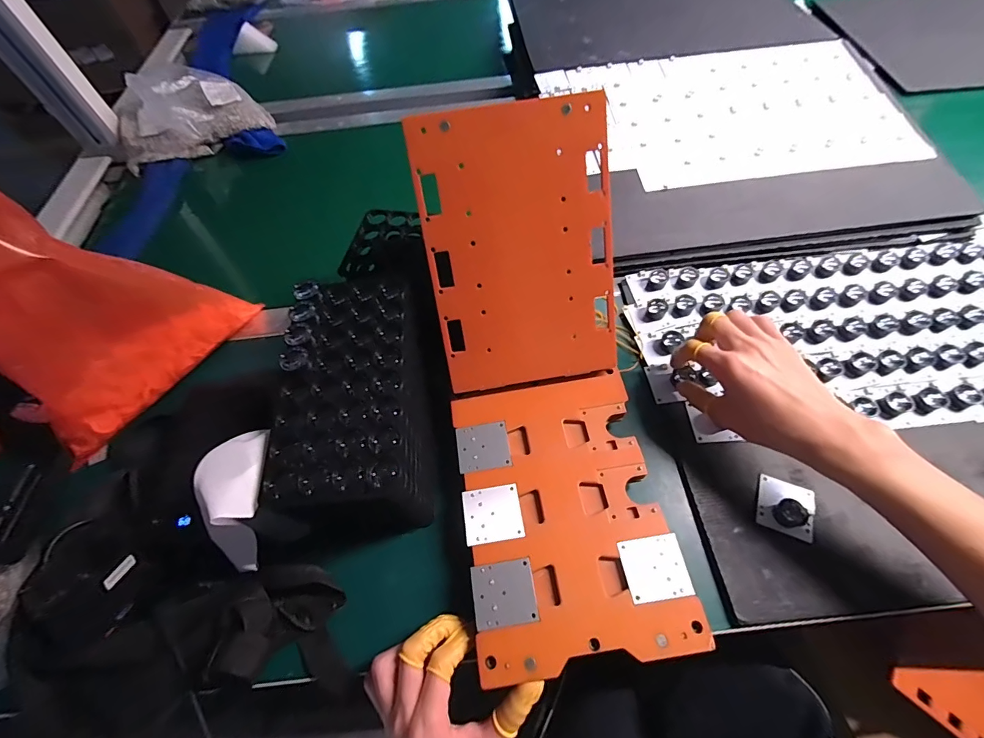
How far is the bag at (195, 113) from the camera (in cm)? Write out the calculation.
Edges: (123, 152), (270, 113)
Physical span ≈ 26.0 cm
Span in the image = √((270 − 123)² + (152 − 113)²) = 152 px
Focal length ≈ 420 px
Depth = focal length × physical span ÷ span in the image = 420 × 26.0 ÷ 152 = 71.8 cm
